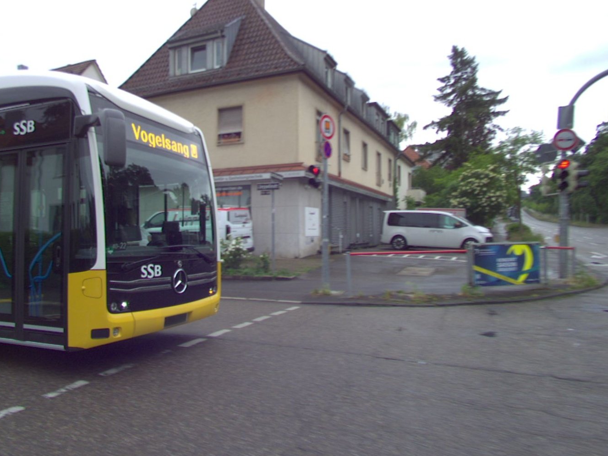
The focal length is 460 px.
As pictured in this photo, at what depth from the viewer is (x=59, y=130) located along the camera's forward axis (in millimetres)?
4319

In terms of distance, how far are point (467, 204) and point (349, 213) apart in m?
11.9

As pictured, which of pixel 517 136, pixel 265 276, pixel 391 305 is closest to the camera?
pixel 391 305

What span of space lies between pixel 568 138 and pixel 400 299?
678 centimetres

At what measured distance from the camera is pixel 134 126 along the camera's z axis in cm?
554

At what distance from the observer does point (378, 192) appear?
3055 cm

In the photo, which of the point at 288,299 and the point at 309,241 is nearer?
the point at 288,299

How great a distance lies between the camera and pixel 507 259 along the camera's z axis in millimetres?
10614

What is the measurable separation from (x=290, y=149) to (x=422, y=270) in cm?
654

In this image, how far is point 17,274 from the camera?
178 inches

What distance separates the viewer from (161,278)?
18.2ft

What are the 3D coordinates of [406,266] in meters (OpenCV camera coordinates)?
(3.52, 1.29, 16.46)

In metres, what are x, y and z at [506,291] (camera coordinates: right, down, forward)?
(4.59, 1.41, 11.06)

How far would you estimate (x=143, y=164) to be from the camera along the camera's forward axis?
5.61 meters

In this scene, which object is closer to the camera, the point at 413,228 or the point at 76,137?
the point at 76,137

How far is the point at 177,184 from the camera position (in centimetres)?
664

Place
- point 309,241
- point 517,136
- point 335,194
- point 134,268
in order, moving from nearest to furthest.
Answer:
point 134,268 → point 309,241 → point 335,194 → point 517,136

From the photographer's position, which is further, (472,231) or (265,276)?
(472,231)

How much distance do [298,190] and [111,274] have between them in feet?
42.9

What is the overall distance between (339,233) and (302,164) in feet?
17.2

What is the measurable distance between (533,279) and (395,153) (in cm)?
2532

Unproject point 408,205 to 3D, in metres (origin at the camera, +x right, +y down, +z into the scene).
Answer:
(7.60, -1.60, 34.63)

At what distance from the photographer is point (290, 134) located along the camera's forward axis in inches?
696
